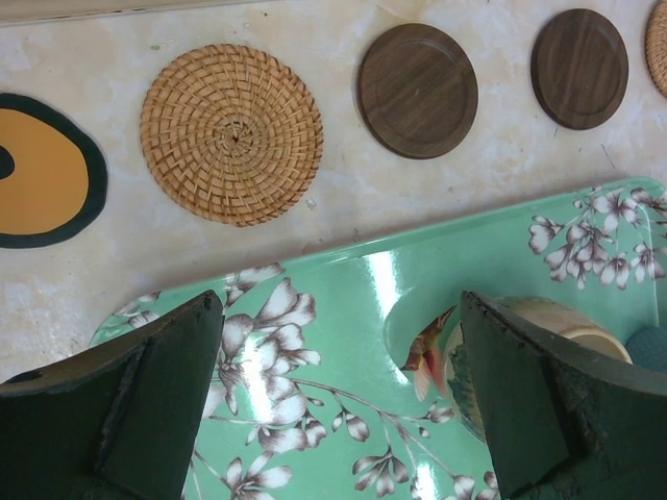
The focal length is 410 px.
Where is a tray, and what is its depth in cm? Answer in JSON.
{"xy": [314, 410], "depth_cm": 27.2}
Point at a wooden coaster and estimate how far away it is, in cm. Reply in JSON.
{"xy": [418, 82], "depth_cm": 27.4}
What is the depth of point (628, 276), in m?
0.341
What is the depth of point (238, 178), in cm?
24.7
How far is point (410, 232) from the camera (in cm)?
27.2
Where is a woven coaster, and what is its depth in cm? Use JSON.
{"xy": [232, 138], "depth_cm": 24.6}
